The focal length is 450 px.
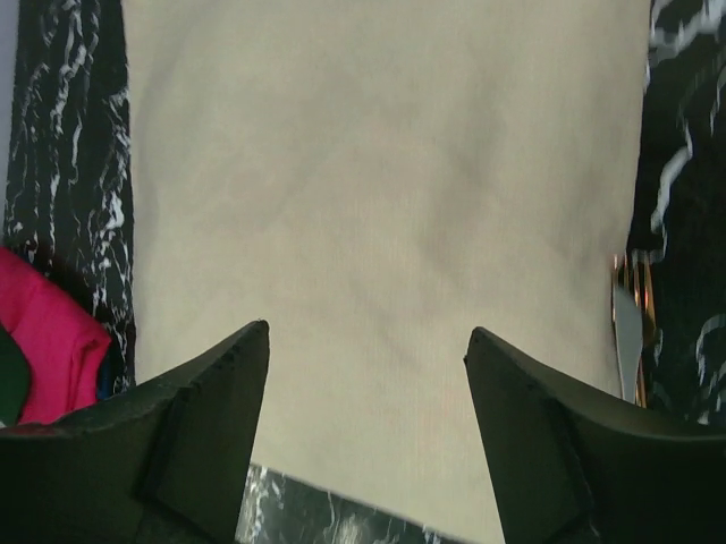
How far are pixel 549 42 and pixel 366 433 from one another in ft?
1.071

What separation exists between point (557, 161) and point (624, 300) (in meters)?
0.102

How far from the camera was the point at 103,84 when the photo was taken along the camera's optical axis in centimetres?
50.2

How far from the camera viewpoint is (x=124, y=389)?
52.2 centimetres

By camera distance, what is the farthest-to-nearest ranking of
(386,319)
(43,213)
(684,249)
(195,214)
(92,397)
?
(43,213)
(92,397)
(195,214)
(386,319)
(684,249)

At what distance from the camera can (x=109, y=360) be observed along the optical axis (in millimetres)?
523

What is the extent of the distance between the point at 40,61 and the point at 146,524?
68.5 cm

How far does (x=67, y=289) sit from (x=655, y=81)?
64.3 cm

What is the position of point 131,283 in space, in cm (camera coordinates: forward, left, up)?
(50.3, 27.0, -0.8)

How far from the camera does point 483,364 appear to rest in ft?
0.415

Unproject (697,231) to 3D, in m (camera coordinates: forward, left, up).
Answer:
(0.267, -0.200, 0.027)

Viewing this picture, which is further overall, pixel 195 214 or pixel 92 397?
pixel 92 397

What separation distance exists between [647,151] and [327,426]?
1.058 ft

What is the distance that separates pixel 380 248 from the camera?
36.0cm

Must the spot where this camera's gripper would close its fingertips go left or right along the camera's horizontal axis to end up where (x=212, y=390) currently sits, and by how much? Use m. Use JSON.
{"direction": "left", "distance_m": 0.032}

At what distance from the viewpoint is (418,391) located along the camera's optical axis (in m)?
0.354

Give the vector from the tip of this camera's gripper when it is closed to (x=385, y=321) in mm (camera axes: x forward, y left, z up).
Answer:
(214, -16, -17)

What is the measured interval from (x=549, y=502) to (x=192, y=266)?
0.433 meters

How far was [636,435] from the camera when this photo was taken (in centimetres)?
5.7

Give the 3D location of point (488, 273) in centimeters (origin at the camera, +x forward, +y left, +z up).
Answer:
(32.4, -8.8, 0.2)

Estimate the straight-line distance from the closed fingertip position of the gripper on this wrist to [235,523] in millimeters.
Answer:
65

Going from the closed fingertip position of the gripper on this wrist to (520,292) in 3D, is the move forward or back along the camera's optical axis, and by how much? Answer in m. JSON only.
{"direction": "forward", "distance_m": 0.165}

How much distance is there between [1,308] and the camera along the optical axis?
21.71 inches

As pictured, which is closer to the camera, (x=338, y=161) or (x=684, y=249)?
(x=684, y=249)

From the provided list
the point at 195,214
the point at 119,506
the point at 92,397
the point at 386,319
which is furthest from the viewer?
the point at 92,397

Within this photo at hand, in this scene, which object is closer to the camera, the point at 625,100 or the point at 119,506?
the point at 119,506

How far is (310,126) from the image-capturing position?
1.252ft
